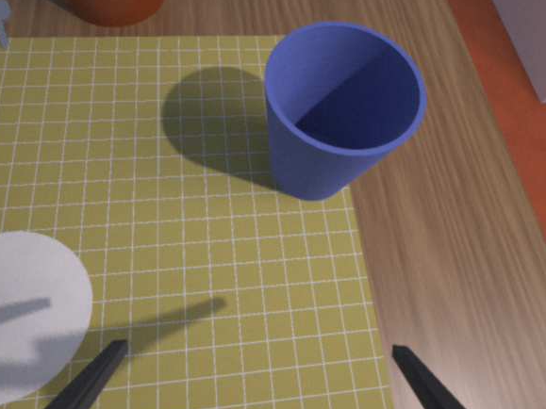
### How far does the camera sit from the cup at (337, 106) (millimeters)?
230 mm

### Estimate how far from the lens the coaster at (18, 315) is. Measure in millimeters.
190 mm

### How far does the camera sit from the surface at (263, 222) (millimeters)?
231 mm

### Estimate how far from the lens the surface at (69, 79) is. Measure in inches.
9.9 in

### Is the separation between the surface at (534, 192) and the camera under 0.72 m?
No

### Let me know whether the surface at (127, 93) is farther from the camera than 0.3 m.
No

